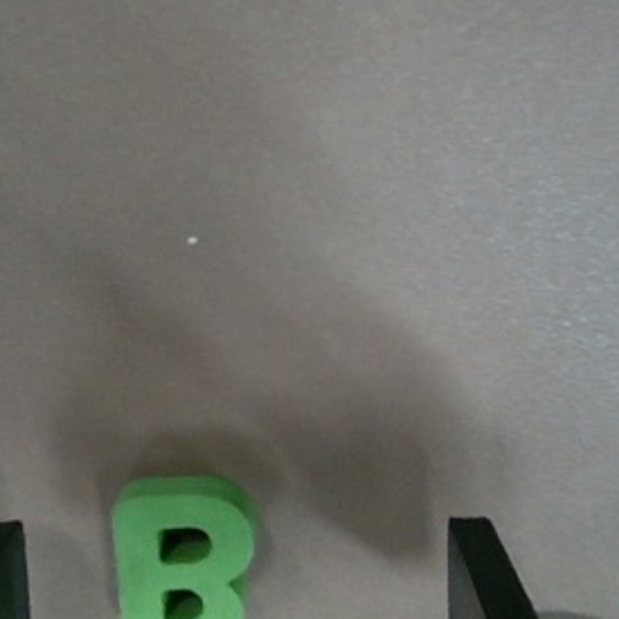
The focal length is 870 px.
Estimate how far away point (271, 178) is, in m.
0.153
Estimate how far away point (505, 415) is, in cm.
16.0
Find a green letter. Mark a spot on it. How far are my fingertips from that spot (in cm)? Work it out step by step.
Where the fingertips would meet: at (235, 548), depth ≈ 16.4 cm
Green letter: at (181, 530), depth ≈ 16.1 cm
Ahead = object depth - fingertip depth = 16.1 - 16.4 = -0.3 cm
Right of the fingertips ≈ -1.0 cm
Down from the fingertips ≈ -0.4 cm
Total distance = sqrt(ahead^2 + right^2 + down^2) = sqrt((-0.3)^2 + (-1.0)^2 + (-0.4)^2) = 1.1 cm
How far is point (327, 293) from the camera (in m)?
0.156
